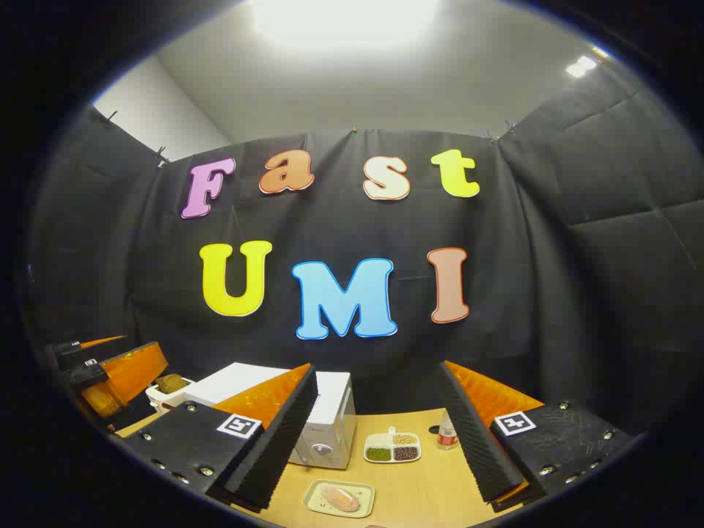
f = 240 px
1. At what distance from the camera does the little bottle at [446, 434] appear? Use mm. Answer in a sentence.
The little bottle at [446, 434] lies at roughly 432 mm from the camera.
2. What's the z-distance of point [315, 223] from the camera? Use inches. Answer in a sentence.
The range from the camera to point [315, 223] is 33.8 in.
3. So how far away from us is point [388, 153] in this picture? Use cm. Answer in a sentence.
The depth of point [388, 153] is 91.8 cm.
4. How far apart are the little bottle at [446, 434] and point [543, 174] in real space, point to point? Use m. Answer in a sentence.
Point [543, 174] lies at a distance from the little bottle at [446, 434] of about 1.046 m.
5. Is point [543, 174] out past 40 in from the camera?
No.
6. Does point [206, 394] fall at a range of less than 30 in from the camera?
Yes.
